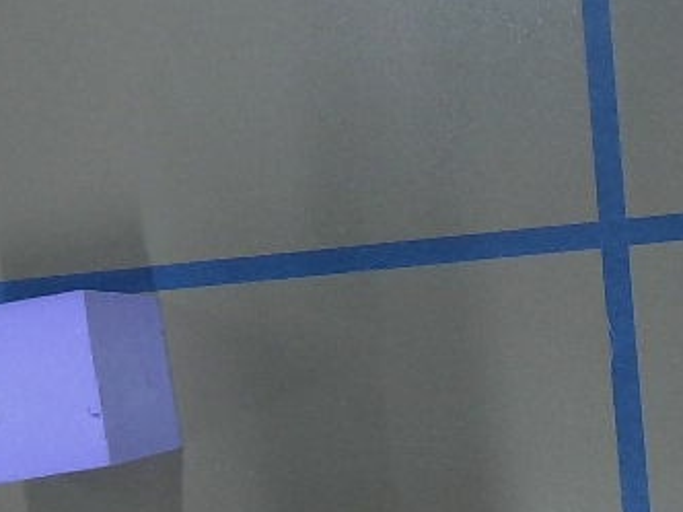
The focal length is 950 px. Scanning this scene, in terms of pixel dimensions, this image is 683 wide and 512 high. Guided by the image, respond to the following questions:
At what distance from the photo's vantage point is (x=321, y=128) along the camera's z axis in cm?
38.2

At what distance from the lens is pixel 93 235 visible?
0.399 meters

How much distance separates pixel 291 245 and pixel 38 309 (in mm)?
97

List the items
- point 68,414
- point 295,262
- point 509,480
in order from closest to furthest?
point 68,414, point 509,480, point 295,262

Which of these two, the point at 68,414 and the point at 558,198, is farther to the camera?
the point at 558,198

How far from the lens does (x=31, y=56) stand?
412 mm

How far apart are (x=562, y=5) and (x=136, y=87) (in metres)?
0.172

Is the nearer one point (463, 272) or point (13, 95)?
point (463, 272)

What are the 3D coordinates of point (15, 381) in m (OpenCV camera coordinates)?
(-0.111, 0.043, 0.334)

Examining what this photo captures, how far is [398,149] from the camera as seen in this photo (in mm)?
374

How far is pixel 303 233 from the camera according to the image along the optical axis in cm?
37.9

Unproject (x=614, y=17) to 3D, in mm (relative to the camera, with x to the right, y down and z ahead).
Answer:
(104, -91, 361)

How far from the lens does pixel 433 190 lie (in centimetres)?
37.0

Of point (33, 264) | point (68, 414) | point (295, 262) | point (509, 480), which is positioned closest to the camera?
point (68, 414)

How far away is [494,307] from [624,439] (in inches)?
2.75

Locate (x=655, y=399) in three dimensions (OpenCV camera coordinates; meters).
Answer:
(0.117, 0.054, 0.344)

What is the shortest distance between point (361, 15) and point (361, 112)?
0.038m

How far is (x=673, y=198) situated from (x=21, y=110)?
0.868 feet

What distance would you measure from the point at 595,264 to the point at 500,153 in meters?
0.056

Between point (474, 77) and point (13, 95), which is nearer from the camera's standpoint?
point (474, 77)

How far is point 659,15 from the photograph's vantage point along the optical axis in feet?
1.171

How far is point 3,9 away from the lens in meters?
0.417

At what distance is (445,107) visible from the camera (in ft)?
1.219
